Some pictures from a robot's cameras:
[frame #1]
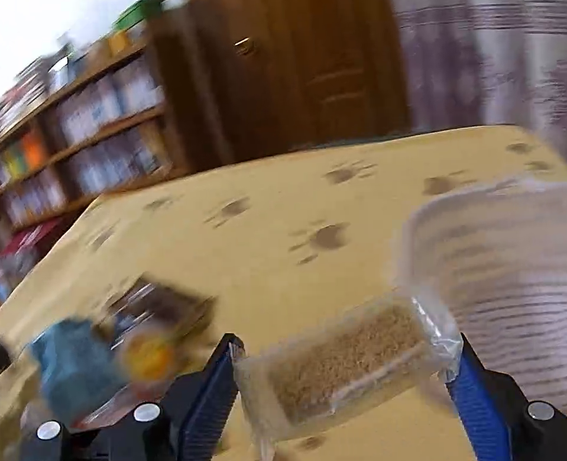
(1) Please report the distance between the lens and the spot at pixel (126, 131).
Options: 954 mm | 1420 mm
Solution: 1420 mm
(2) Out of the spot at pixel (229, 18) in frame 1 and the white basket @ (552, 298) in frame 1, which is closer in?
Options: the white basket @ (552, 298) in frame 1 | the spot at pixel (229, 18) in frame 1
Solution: the white basket @ (552, 298) in frame 1
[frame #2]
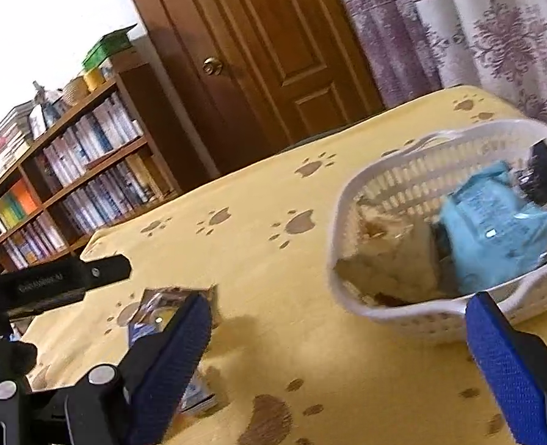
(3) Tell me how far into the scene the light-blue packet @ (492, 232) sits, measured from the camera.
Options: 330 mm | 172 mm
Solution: 172 mm
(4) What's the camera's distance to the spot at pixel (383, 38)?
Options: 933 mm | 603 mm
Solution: 933 mm
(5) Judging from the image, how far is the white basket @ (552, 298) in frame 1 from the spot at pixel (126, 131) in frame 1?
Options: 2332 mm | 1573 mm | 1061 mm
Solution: 1573 mm
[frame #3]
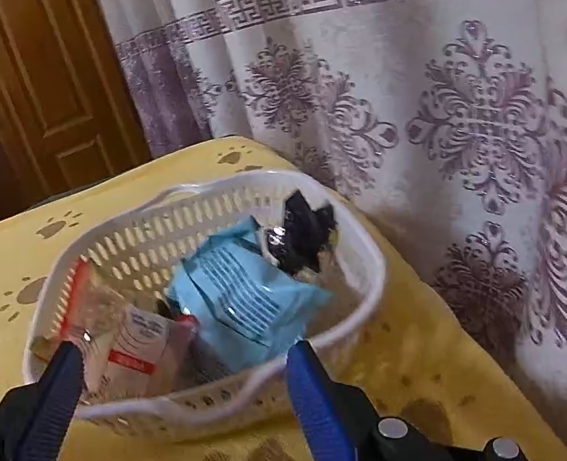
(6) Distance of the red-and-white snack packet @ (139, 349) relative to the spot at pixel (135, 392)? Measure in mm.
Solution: 17 mm
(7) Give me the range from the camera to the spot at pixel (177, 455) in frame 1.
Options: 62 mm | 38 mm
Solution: 62 mm
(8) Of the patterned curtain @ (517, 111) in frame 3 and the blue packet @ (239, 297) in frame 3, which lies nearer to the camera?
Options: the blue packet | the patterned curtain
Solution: the blue packet
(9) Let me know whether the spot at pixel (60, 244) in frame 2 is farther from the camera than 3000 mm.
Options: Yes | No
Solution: No
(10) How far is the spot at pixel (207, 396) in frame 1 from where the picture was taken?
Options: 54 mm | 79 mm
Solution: 79 mm
